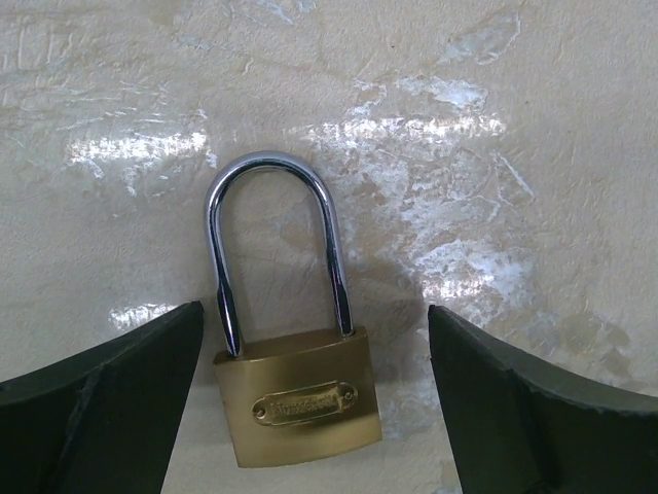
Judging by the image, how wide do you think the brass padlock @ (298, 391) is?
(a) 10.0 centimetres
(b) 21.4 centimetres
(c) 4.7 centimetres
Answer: c
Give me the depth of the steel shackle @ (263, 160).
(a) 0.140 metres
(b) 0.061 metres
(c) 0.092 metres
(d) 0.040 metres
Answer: a
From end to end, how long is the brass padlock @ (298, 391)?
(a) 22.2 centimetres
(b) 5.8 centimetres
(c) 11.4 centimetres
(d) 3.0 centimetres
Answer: c
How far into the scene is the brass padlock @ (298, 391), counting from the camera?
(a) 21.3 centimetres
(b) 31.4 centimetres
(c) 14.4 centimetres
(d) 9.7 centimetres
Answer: c
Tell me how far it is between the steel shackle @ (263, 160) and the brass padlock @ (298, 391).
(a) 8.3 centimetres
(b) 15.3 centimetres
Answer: a
